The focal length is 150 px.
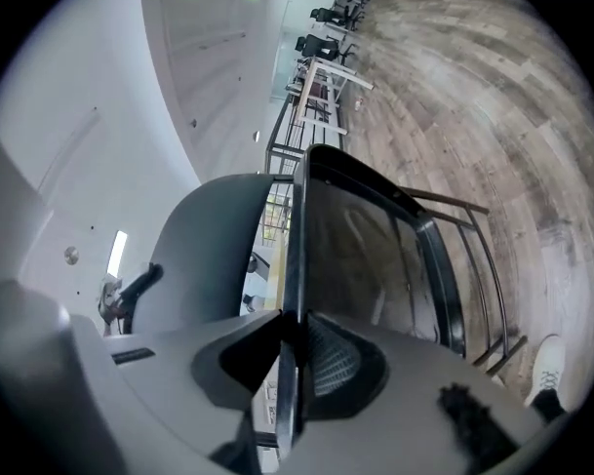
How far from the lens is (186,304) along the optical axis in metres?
0.181

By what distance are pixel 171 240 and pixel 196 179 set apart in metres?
2.635

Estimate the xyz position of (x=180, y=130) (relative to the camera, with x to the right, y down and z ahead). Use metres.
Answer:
(-1.437, -1.328, 1.287)

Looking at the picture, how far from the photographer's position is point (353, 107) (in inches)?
62.68

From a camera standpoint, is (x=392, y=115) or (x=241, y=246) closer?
(x=241, y=246)

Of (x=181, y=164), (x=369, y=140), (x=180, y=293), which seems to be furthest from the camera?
(x=181, y=164)

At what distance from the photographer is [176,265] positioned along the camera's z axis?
0.199 metres

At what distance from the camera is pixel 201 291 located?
193 millimetres

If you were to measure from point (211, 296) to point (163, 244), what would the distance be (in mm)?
133

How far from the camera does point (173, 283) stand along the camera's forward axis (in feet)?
0.614

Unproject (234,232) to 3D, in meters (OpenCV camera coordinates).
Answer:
(-0.102, -0.008, 0.228)

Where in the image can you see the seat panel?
[356,250]

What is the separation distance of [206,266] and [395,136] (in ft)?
4.521

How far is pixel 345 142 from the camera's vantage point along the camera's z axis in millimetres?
1762

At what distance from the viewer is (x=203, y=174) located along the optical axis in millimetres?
2215

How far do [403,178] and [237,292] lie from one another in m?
1.083

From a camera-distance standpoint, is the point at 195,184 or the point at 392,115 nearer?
the point at 392,115

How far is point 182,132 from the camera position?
133.6 cm
